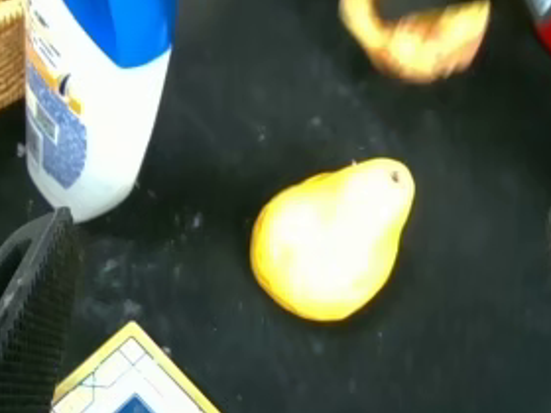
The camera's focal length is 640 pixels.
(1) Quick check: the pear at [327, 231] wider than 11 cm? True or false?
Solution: False.
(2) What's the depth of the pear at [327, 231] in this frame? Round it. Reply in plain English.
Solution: In this image, the depth of the pear at [327, 231] is roughly 28 cm.
